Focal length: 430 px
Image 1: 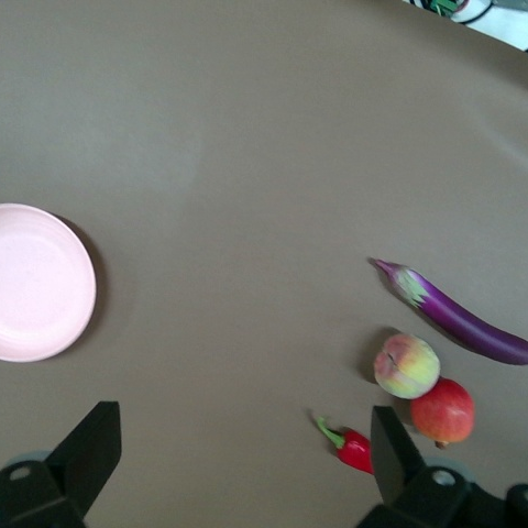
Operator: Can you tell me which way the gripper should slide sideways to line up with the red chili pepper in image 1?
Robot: right
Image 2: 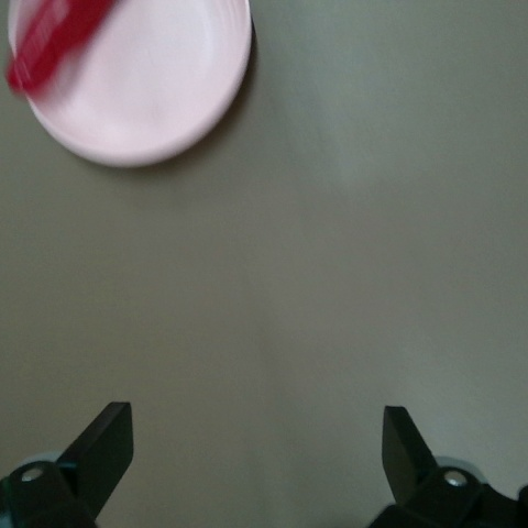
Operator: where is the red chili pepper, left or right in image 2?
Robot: left
